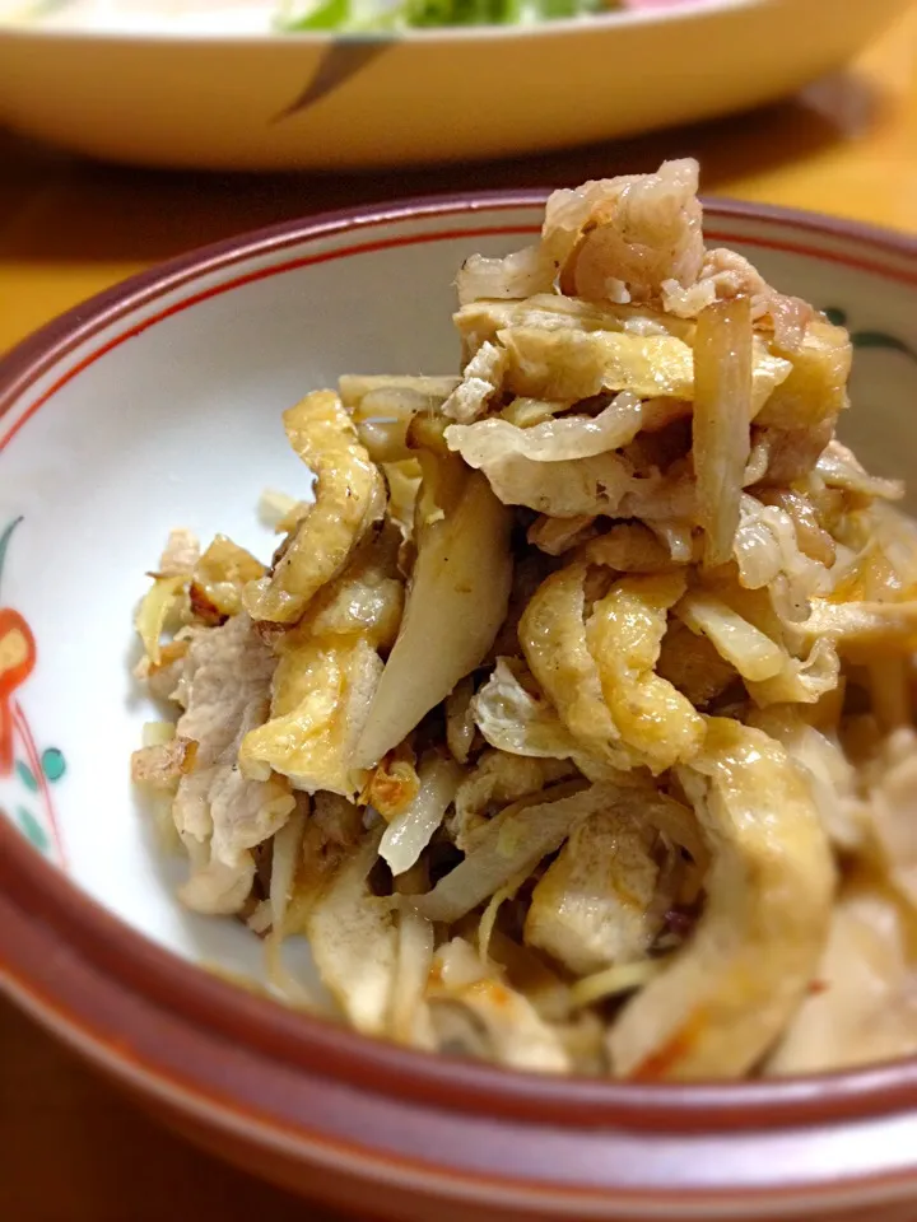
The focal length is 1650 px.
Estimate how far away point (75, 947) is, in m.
0.210
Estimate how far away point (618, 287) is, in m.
0.260
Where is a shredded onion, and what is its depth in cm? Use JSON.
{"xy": [722, 420], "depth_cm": 23.7}
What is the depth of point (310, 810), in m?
0.273
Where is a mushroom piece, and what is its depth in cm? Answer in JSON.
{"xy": [736, 919], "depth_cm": 20.5}
